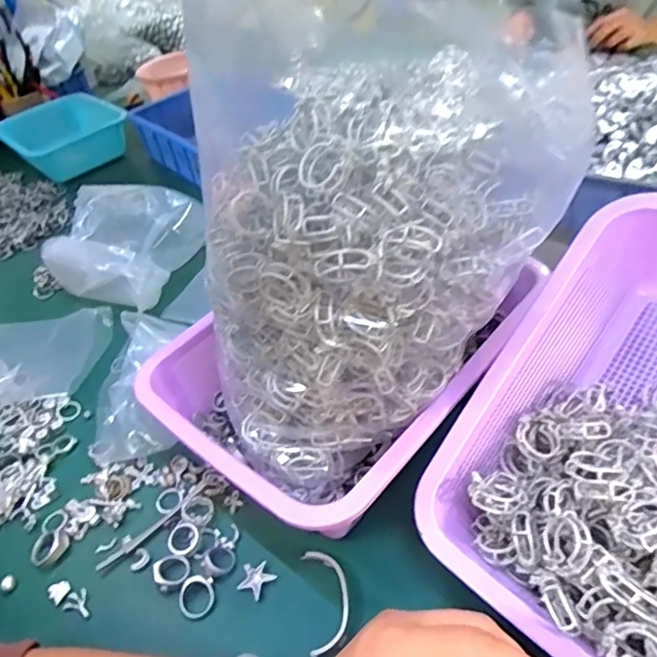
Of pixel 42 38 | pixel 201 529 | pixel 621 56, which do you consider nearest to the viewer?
pixel 201 529

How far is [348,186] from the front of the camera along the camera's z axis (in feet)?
0.94

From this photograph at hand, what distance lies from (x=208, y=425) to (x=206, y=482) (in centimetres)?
4.9

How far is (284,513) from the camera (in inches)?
13.36

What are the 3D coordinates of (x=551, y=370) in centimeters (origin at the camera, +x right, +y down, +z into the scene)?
(15.0, 2.8, 38.8)

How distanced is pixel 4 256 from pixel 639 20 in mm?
1072

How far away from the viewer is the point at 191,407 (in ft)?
1.53

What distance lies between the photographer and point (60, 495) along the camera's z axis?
450 mm

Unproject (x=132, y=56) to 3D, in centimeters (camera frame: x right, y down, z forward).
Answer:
(-47.2, -65.7, 130.0)

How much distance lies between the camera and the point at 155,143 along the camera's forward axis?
36.09 inches

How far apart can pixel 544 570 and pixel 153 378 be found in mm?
300

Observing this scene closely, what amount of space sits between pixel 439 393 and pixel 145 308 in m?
0.35

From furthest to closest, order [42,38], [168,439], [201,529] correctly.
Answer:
[42,38] > [168,439] > [201,529]

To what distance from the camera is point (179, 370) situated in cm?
45.6

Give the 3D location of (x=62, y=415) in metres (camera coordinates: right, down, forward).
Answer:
(-0.252, 0.082, 0.516)

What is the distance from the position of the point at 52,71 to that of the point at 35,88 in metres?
0.07

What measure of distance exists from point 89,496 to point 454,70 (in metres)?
0.87

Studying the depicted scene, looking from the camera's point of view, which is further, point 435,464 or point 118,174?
point 118,174

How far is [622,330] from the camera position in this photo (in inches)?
16.23

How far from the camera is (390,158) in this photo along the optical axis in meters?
0.27

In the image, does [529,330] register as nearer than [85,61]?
Yes

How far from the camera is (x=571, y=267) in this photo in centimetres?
37.3

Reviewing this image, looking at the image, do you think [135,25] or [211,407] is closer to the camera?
[211,407]
